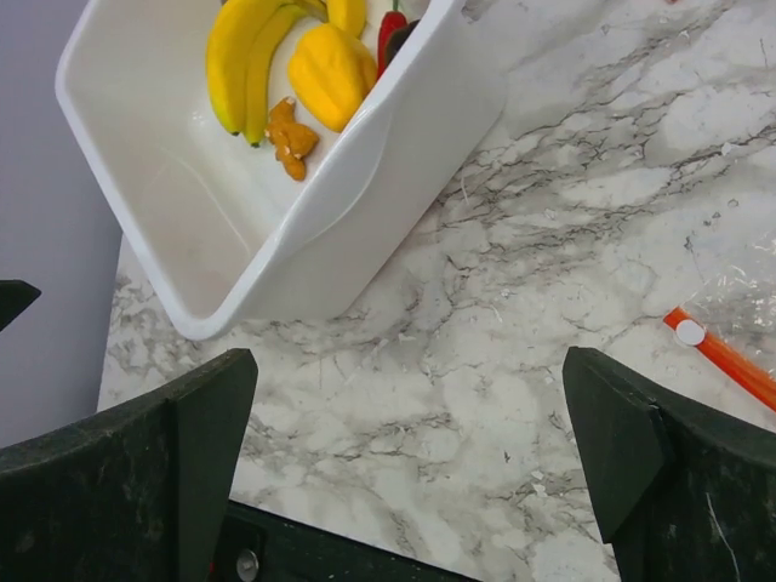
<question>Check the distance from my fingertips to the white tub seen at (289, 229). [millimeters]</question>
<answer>210 mm</answer>
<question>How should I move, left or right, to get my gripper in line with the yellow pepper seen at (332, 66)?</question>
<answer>Left</answer>
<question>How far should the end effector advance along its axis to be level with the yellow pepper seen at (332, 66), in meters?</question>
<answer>0.357 m</answer>
